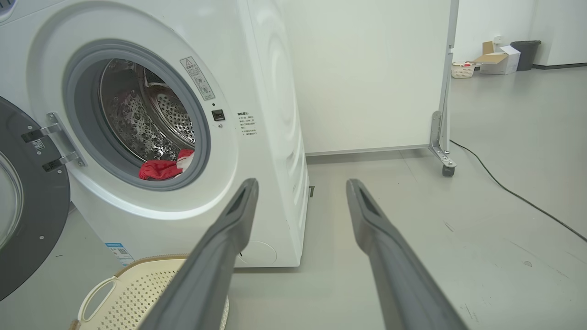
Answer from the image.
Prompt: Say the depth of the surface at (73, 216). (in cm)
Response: Its depth is about 108.9cm.

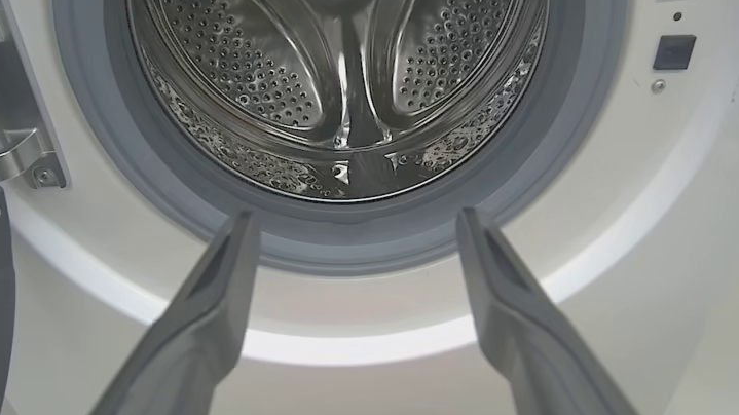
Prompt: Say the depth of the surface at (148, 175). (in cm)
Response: Its depth is about 31.0cm.

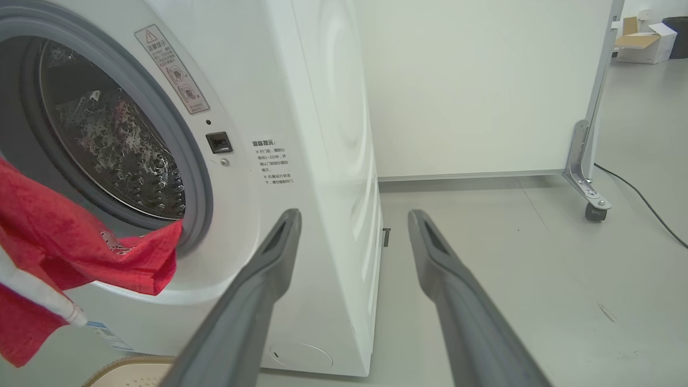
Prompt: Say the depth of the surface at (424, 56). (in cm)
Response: Its depth is about 74.7cm.

